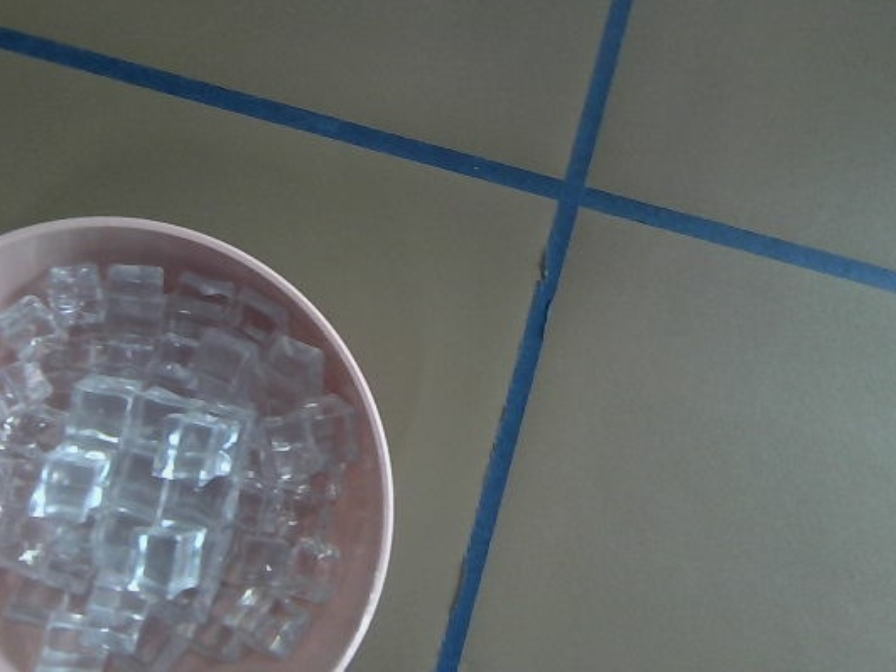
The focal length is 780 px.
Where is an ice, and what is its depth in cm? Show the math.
Location: (29, 326)
Endpoints: (5, 343), (53, 314)
Size in the image = sqrt((53 - 5)**2 + (343 - 314)**2) = 56 px
Physical size ~ 2.4 cm
Depth = focal length * physical size / size in the image = 780 * 2.4 / 56 = 33.4 cm
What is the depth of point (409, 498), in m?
0.370
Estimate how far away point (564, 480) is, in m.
0.372
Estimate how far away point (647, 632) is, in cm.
37.1
